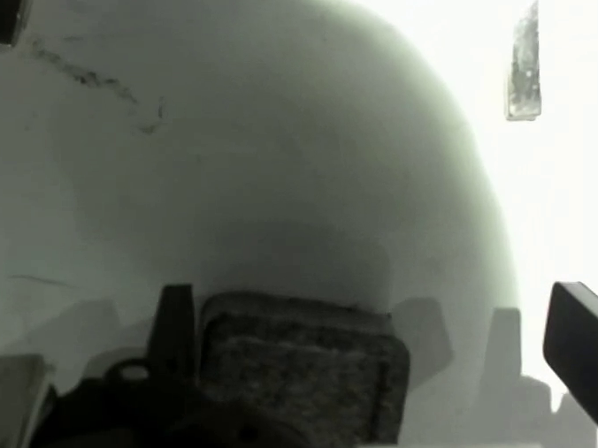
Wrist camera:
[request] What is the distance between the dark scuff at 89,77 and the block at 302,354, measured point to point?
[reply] Roughly 9.5cm
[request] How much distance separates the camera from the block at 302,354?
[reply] Roughly 16.0cm
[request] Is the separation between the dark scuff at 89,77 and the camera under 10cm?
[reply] No
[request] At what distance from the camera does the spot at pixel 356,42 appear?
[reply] Roughly 18.3cm
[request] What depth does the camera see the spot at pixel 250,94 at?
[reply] Roughly 18.0cm
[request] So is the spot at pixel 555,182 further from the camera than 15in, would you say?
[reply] No
